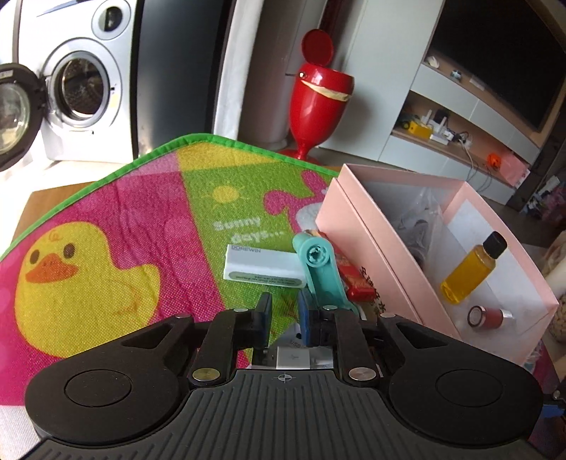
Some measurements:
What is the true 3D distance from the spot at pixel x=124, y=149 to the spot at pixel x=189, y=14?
65.0 centimeters
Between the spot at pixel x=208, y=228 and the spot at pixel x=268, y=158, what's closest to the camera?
the spot at pixel x=208, y=228
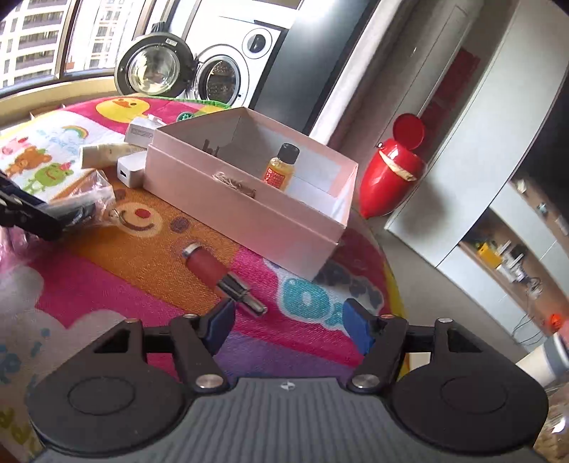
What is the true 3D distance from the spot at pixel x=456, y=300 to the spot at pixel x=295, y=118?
141.0 centimeters
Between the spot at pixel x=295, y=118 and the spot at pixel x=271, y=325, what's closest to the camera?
the spot at pixel x=271, y=325
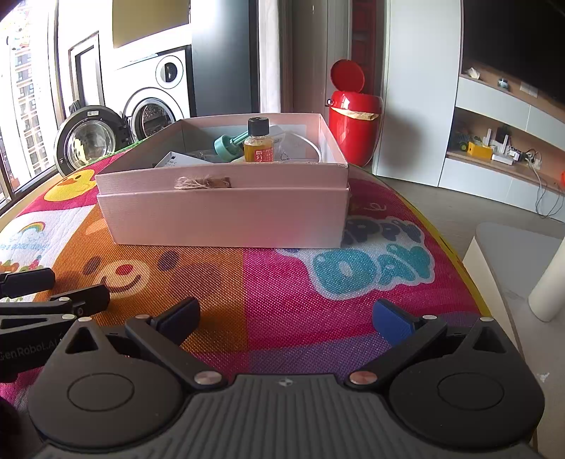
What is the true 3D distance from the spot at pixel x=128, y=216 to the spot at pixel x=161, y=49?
138.3 centimeters
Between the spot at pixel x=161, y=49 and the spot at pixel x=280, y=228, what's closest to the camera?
the spot at pixel x=280, y=228
